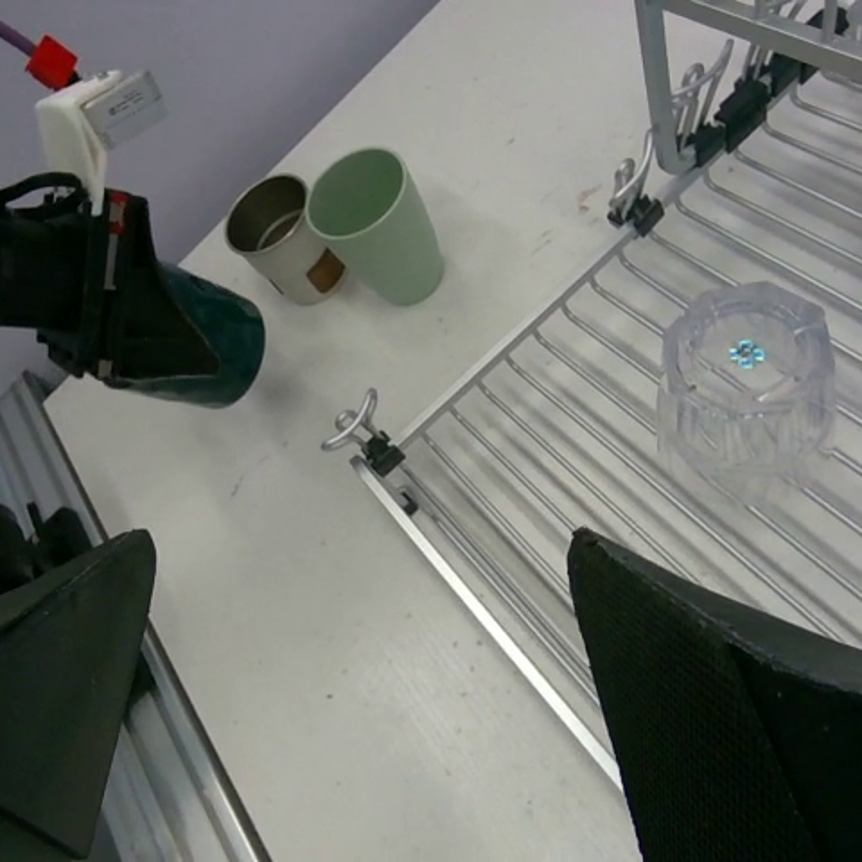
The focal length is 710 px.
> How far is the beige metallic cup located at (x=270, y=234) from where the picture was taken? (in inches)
23.1 in
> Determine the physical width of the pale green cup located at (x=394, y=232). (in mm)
69 mm
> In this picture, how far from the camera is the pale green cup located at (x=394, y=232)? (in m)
0.475 m
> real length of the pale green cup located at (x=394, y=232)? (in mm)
118 mm
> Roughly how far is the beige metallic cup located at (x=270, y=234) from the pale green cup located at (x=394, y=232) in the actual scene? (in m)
0.152 m
